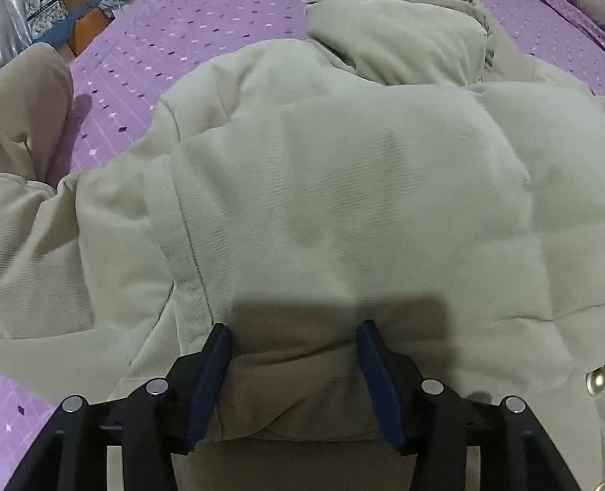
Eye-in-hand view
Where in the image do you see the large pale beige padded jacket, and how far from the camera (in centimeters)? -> [338, 181], 10.7 cm
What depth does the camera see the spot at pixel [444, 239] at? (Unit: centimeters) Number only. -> 10.2
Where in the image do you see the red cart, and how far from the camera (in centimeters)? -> Can't see any red cart.
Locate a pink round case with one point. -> Pink round case not found.
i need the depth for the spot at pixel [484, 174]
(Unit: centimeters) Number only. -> 10.1
